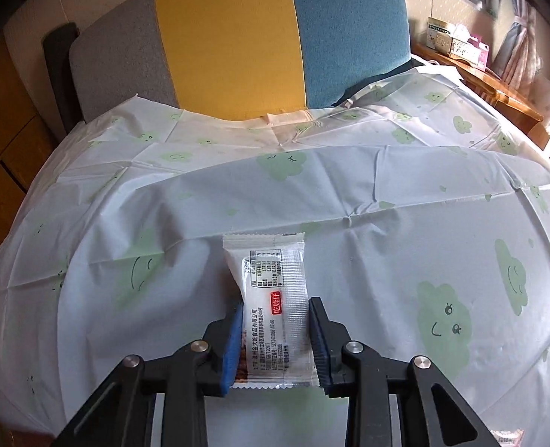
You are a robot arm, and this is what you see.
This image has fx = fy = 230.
Identify whichever of the spot at pixel x=188, y=185 and the white snack packet at x=265, y=265 lies farther from the camera.
The spot at pixel x=188, y=185 sits farther back.
Identify whichever of the spot at pixel x=307, y=248 and the spot at pixel x=326, y=135 lies farther from the camera.
The spot at pixel x=326, y=135 sits farther back.
Identify whichever of the spot at pixel x=199, y=288 and the spot at pixel x=361, y=198 lies farther from the camera.
The spot at pixel x=361, y=198 sits farther back.
Identify whichever of the spot at pixel x=159, y=324 and the spot at pixel x=79, y=260 lies farther from the camera.
The spot at pixel x=79, y=260 sits farther back.
Is the gap between the camera and the cloud-print tablecloth at x=388, y=242 smaller than 300 millimeters? Write 1 for yes and 0 for no.
1
